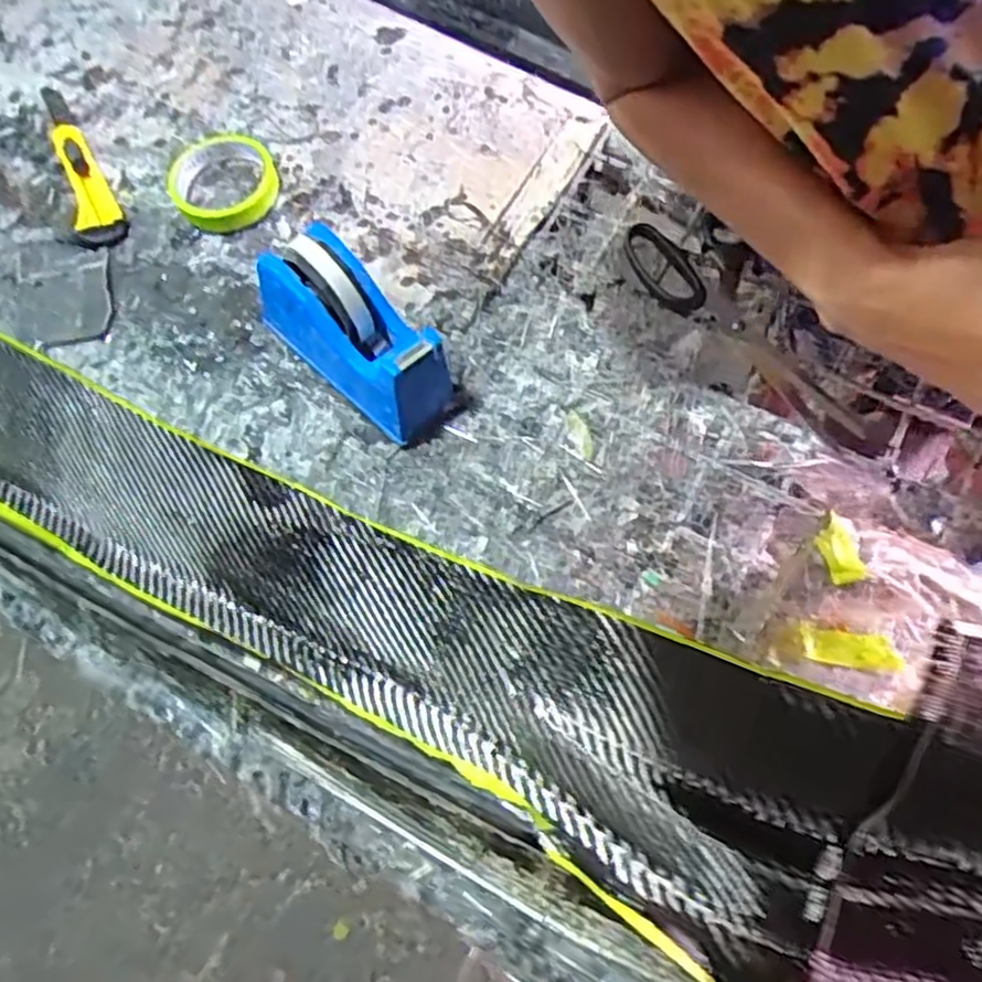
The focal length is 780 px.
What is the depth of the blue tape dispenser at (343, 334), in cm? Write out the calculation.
Edge pixels: (266, 252), (440, 422)
Real span across the line of sight ≈ 17.7 cm
Span in pixels = √((440 - 266)² + (422 - 252)²) = 243 px
Distance = focal length · real span / span in pixels = 780 · 17.7 / 243 = 56.8 cm
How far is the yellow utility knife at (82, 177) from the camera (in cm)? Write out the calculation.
Edge pixels: (55, 89), (93, 248)
Real span across the line of sight ≈ 14.3 cm
Span in pixels = √((93 - 55)² + (248 - 89)²) = 163 px
Distance = focal length · real span / span in pixels = 780 · 14.3 / 163 = 68.4 cm
